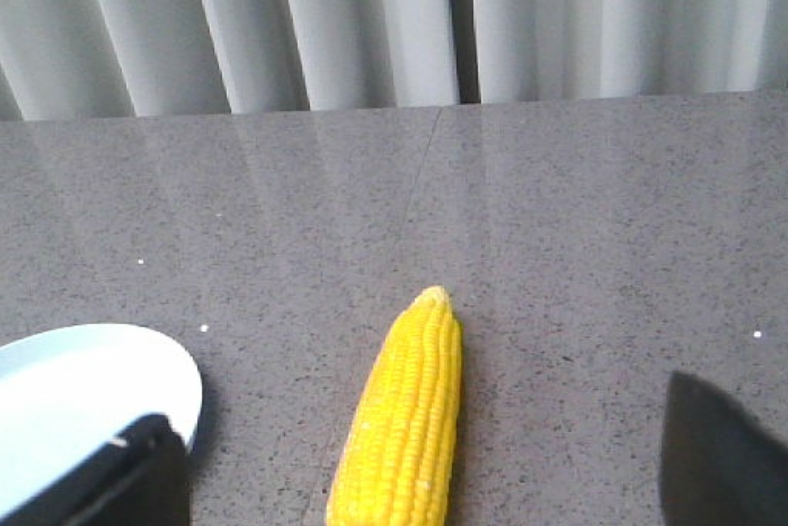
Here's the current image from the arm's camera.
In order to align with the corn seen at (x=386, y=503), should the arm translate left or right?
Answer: left
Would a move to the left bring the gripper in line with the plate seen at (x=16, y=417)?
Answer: yes
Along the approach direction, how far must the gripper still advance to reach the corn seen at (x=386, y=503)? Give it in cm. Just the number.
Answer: 15.8
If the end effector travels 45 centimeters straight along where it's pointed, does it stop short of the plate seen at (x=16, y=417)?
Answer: no
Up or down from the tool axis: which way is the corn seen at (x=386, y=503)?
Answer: down
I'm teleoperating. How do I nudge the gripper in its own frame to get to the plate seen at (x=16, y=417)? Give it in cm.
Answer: left 23.5 / down 17.2 / forward 28.1
